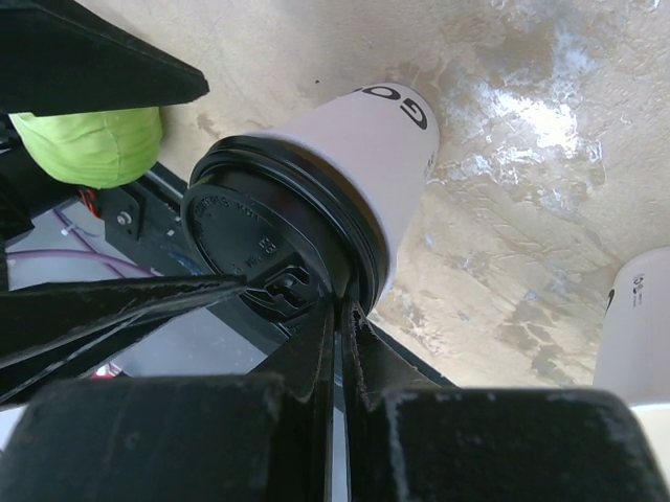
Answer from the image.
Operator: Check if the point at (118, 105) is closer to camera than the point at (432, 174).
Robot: yes
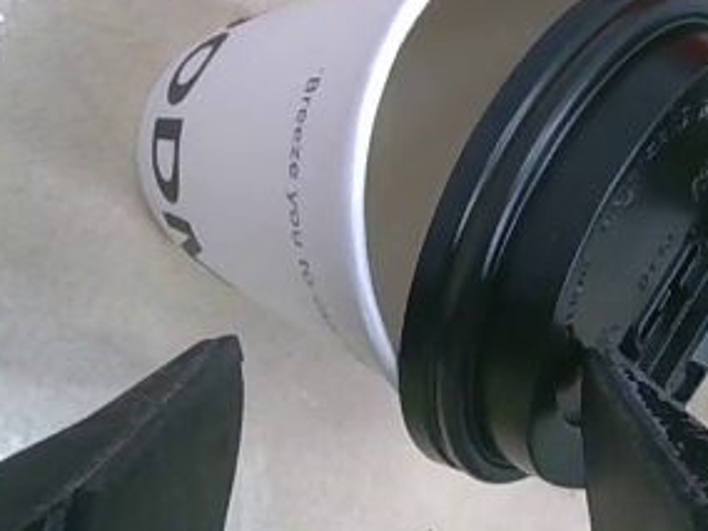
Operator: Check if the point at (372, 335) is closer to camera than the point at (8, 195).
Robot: yes
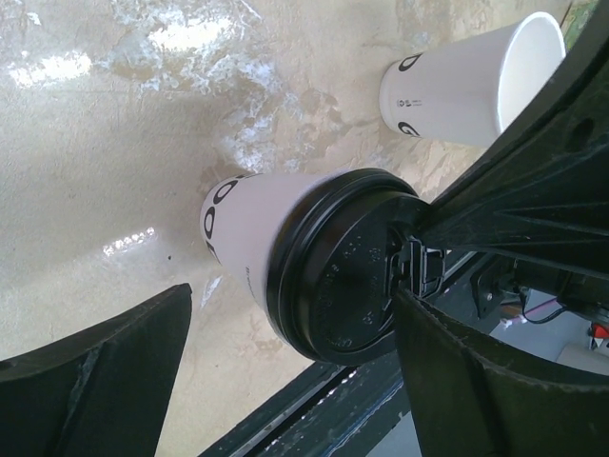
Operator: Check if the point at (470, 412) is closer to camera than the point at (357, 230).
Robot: yes
